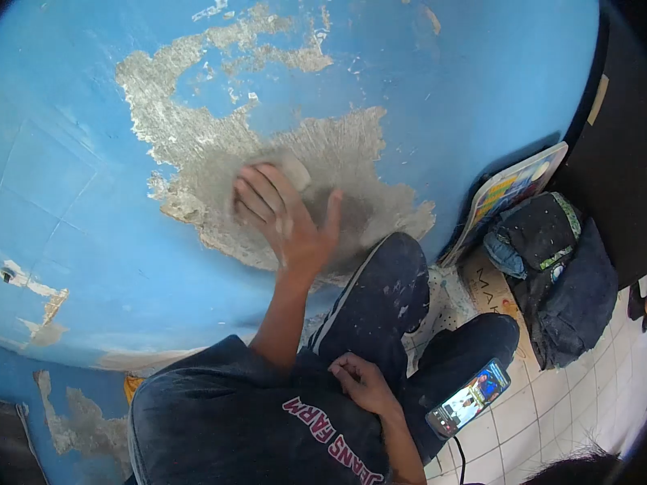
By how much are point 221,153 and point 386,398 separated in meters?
0.415

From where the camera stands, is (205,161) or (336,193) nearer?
(205,161)

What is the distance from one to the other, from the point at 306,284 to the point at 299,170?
0.516 ft

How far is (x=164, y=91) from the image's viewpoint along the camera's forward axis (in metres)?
0.137

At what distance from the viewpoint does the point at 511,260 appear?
1.510 ft

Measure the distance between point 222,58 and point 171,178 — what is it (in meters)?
0.133

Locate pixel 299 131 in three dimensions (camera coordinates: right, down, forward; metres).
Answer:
(-0.023, -0.111, 0.230)

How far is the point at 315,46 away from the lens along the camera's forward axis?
154 mm

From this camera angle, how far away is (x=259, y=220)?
315mm

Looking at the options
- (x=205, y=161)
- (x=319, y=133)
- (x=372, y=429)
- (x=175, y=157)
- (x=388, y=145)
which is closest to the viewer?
(x=175, y=157)

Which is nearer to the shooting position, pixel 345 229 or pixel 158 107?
pixel 158 107

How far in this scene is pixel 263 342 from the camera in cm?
37.4

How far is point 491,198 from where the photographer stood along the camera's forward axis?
1.470 feet

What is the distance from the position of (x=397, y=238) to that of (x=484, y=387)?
34.2 cm

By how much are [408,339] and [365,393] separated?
1.823 feet

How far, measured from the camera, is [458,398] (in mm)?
317

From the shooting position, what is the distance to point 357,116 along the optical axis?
0.236 m

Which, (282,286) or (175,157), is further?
(282,286)

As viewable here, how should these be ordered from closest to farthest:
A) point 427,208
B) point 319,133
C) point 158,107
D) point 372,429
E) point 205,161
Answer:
point 158,107
point 205,161
point 319,133
point 372,429
point 427,208

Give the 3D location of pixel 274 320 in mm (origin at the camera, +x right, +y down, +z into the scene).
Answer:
(-75, 119, 364)

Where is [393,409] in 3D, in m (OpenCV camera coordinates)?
(0.117, 0.269, 0.326)

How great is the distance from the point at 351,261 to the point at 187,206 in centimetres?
40.6

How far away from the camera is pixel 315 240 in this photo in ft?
1.038
